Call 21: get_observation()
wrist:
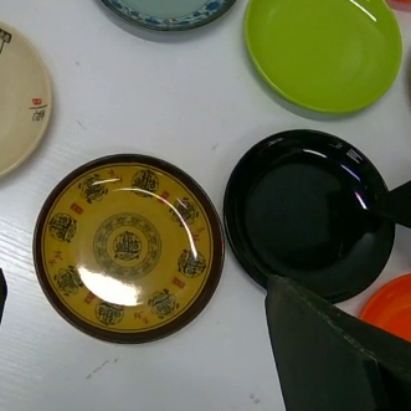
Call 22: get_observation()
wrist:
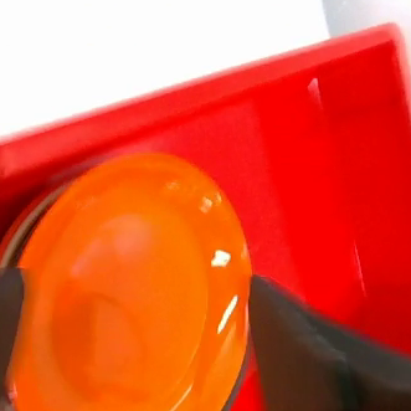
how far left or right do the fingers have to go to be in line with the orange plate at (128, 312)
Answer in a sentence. The left-right offset of the orange plate at (128, 312) with respect to the end effector is 0.6 cm to the left.
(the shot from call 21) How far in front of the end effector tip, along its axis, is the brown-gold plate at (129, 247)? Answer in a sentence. Looking down the gripper's axis, the fingertips are behind the brown-gold plate at (129, 247) by 15.8 cm.
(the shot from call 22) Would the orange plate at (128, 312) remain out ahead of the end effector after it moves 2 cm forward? yes
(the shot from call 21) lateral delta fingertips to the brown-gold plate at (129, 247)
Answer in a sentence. The sideways correction needed to align the end effector with the brown-gold plate at (129, 247) is 1.3 cm to the left.
